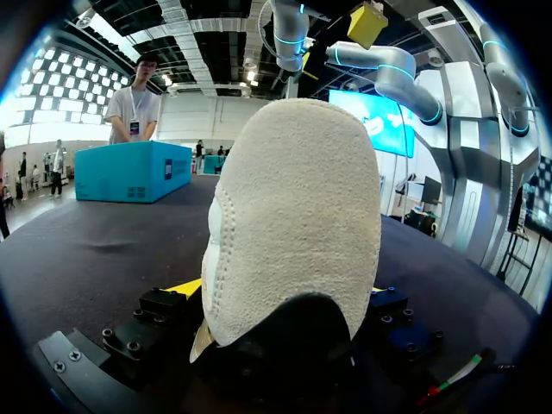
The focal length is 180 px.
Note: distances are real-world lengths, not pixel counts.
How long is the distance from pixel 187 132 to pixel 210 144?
42.74 inches

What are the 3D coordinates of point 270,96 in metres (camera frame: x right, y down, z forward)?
(-0.184, -4.735, 6.454)

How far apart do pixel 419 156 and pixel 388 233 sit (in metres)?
3.03

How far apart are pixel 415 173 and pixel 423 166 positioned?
21.0 centimetres

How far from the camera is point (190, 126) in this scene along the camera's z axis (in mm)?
5995

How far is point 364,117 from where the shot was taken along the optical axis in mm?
1630

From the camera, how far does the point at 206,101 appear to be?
19.414ft

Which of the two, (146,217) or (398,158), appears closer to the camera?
(146,217)

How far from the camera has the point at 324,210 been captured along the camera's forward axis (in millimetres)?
54

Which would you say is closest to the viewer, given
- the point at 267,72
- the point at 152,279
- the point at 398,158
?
the point at 152,279

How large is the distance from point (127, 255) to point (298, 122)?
21.2 cm

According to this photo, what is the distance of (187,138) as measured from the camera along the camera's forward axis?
6045 mm

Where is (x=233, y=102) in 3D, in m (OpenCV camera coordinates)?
(-1.655, -4.341, 6.216)

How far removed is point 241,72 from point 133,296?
6.81m

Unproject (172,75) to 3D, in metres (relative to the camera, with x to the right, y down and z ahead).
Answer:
(-3.702, -4.929, 4.464)

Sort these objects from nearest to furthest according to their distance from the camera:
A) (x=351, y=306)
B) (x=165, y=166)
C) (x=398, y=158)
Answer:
1. (x=351, y=306)
2. (x=165, y=166)
3. (x=398, y=158)

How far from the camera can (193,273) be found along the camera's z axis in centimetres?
15.4

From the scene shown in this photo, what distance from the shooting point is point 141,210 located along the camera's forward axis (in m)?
0.29

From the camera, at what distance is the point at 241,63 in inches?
168.32

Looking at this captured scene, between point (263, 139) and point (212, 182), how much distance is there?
0.72 m

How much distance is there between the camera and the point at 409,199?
7.581 feet

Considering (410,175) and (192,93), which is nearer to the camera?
(410,175)
